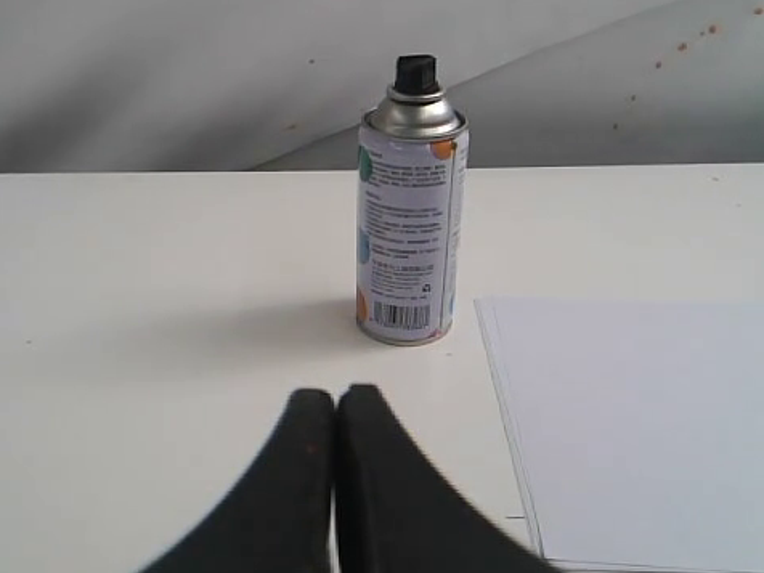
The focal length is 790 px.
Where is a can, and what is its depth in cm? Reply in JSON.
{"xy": [410, 222], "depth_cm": 43.6}
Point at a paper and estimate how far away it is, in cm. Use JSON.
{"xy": [684, 429], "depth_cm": 40.1}
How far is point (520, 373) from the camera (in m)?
0.443
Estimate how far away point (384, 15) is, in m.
0.727
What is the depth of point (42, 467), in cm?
38.6
